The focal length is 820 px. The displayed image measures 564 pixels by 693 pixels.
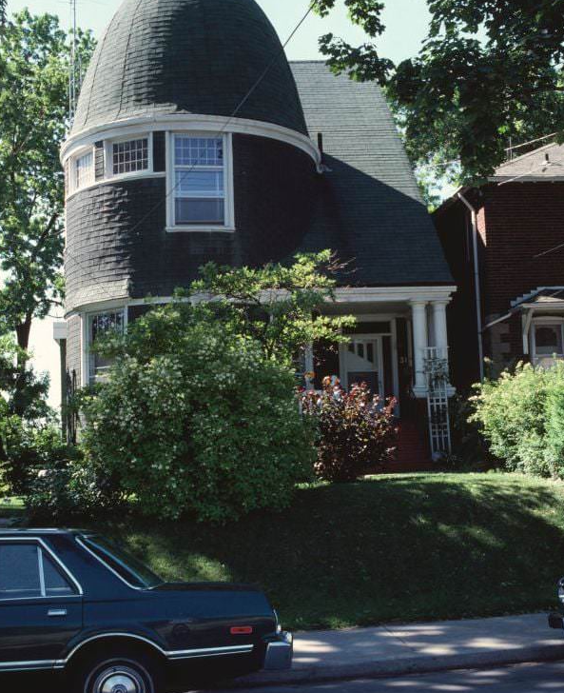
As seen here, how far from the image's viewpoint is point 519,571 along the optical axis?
35.9ft

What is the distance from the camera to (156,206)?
18230 mm

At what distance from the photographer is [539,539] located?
11551mm

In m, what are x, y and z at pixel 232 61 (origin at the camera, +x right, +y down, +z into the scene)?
(-1.15, -6.64, 19.19)

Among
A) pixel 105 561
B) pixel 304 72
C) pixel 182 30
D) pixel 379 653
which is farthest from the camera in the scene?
pixel 304 72

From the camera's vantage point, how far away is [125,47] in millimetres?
19426

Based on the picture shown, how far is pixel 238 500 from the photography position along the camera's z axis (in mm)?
11508

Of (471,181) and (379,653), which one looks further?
(471,181)

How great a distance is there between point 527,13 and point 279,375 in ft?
22.2

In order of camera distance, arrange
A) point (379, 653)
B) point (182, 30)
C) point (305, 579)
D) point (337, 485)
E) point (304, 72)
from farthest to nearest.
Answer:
point (304, 72)
point (182, 30)
point (337, 485)
point (305, 579)
point (379, 653)

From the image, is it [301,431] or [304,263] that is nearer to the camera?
[301,431]

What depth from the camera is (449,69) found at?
42.6ft

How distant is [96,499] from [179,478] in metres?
1.51

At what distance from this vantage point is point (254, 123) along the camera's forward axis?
18772 mm

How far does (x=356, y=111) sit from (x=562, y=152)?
5982 mm

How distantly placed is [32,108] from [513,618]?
24.4 metres

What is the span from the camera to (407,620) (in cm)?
974

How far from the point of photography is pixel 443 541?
11.4m

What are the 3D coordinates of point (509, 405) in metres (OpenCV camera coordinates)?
(4.16, 1.07, 15.02)

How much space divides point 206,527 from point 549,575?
4699 millimetres

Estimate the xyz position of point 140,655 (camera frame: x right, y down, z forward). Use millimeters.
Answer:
(-1075, 2341, 6192)

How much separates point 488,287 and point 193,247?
8086 millimetres

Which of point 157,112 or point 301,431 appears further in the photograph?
point 157,112
